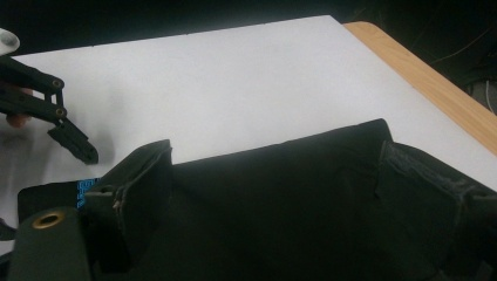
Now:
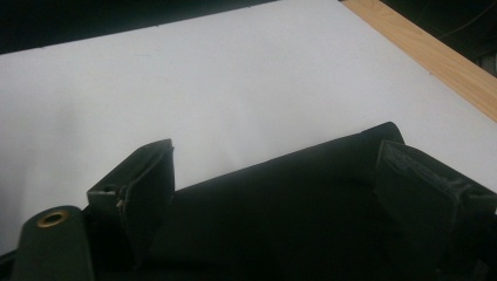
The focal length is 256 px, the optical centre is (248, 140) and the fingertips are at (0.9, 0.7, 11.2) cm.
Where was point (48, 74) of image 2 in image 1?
[99, 67]
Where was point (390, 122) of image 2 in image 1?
[382, 119]
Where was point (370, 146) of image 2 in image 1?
[364, 138]
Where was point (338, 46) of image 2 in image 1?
[337, 60]
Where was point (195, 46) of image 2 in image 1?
[219, 52]
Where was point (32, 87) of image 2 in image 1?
[86, 77]
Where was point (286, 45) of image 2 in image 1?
[294, 56]
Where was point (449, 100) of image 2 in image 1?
[426, 108]
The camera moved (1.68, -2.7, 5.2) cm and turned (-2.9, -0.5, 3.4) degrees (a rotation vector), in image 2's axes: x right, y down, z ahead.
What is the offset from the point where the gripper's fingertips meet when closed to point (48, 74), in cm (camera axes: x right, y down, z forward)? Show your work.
Match in image 1: (99, 67)
Lens distortion: small
Without the rotation = (99, 67) rotated by (2.9, 0.5, -3.4) degrees = (95, 62)
Parallax in x = 95 - 48 = 47 px
Pixels from centre = 95 - 248 = -153 px
Depth = (focal length * move right - pixels from centre * move ahead) / parallax = (256 * 1.68 - (-153) * 5.2) / 47 = (430.08 - (-795.6)) / 47 = 1225.68 / 47 = 26.1 cm
Right of the camera: about -20.6 cm
Down from the camera: about -6.8 cm
Offset = (right, down, depth) - fingertips = (-20.6, -6.8, 26.1) - (0.9, 0.7, 11.2) = (-21.5, -7.5, 14.9) cm
Between the fingers? no
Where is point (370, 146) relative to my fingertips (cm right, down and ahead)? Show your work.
Match in image 1: (364, 138)
Lens distortion: small
Without the rotation = (364, 138) rotated by (2.9, 0.5, -3.4) degrees = (366, 118)
Parallax in y = 118 - 146 = -28 px
Pixels from centre = 118 - 140 = -22 px
Depth = (focal length * move down - pixels from centre * move ahead) / parallax = (256 * (-2.7) - (-22) * 5.2) / (-28) = (-691.2 - (-114.4)) / (-28) = -576.8 / (-28) = 20.6 cm
Right of the camera: about 10.0 cm
Down from the camera: about 0.6 cm
Offset = (right, down, depth) - fingertips = (10.0, 0.6, 20.6) - (0.9, 0.7, 11.2) = (9.1, -0.1, 9.4) cm
Between the fingers? no
